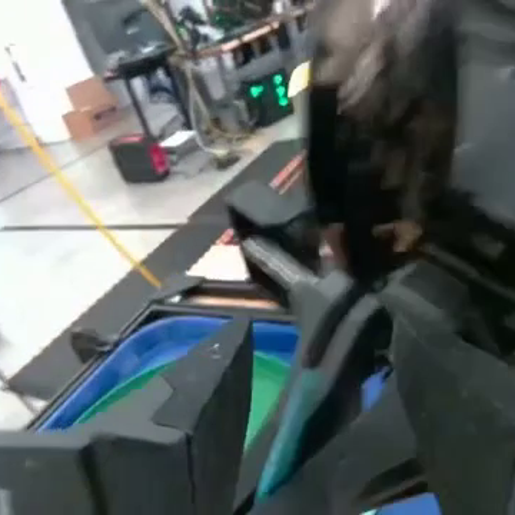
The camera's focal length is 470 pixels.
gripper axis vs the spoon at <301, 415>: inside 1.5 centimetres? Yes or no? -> no
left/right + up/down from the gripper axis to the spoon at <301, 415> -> left: 5 millimetres; down: 29 millimetres
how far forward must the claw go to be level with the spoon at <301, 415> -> approx. 10 millimetres
